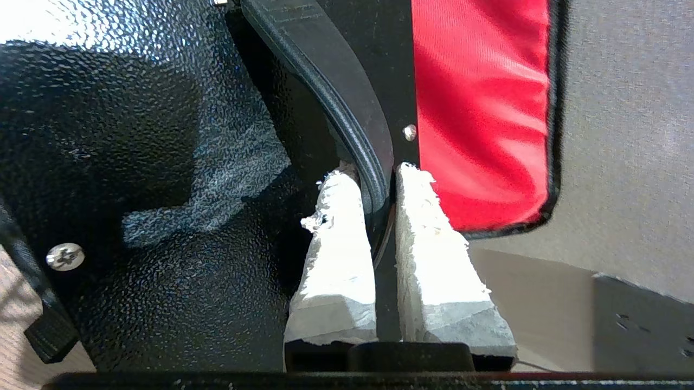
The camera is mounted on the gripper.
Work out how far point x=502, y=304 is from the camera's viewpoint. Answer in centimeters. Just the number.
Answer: 44.6
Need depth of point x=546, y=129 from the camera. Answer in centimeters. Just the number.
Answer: 27.3
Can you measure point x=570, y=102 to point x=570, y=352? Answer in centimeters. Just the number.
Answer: 31.2
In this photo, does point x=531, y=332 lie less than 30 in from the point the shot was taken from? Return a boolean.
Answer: True
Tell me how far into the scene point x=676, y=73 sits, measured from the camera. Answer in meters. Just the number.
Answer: 0.207
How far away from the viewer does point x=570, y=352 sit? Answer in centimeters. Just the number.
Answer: 40.8
